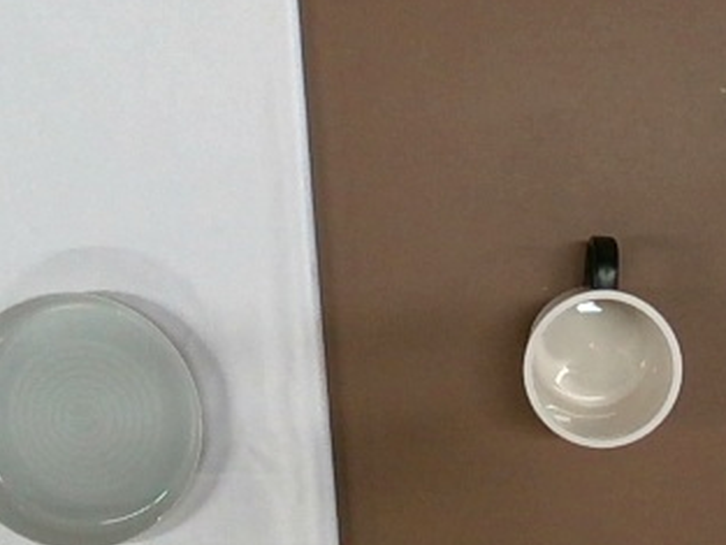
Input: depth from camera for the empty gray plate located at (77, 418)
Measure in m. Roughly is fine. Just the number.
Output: 0.66
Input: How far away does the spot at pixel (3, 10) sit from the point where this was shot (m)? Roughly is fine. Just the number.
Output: 0.66
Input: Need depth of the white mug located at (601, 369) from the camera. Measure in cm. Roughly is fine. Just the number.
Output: 60
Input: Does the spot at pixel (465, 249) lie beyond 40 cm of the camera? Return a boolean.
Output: True
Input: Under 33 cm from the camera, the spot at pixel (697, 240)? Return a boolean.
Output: False
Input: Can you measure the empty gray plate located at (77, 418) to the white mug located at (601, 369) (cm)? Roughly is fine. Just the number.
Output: 37
